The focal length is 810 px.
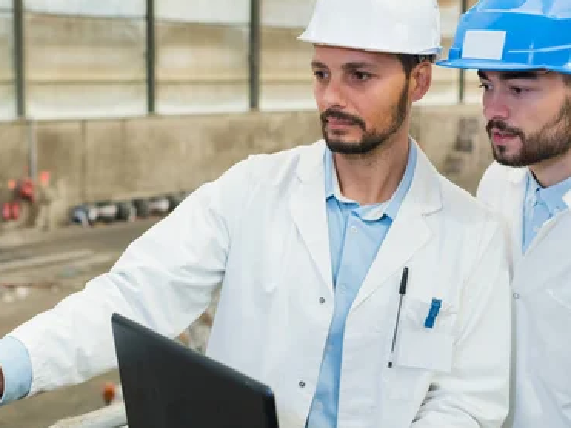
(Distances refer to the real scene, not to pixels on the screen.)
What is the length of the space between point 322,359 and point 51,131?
30.6ft

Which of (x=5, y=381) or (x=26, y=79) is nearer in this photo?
(x=5, y=381)

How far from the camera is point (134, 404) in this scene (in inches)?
51.6

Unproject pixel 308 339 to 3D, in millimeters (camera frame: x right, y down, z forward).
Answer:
(52, 285, 1838)

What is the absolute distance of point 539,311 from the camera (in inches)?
78.7

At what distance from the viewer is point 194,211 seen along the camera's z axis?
1.96m

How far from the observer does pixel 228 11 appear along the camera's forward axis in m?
12.6

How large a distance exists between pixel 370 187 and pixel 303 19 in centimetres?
1229

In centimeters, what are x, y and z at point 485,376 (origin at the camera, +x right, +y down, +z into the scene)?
(45, 37, 184)

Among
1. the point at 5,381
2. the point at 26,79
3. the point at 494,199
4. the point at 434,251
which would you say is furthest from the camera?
the point at 26,79

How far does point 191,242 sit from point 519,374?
2.91 feet

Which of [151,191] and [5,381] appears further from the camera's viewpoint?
[151,191]

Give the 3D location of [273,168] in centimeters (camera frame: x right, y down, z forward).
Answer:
(-3, -11, 204)

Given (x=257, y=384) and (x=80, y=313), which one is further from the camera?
(x=80, y=313)

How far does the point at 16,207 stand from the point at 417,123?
333 inches

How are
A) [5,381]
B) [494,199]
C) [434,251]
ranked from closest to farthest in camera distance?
[5,381]
[434,251]
[494,199]

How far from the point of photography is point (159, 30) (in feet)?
38.4

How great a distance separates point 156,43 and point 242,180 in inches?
399

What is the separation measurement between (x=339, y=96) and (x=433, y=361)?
0.64 metres

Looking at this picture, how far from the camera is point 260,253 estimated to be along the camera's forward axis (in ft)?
6.32

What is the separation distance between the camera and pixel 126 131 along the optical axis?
1136 cm

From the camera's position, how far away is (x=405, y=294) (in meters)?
1.85

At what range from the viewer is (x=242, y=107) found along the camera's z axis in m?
13.2
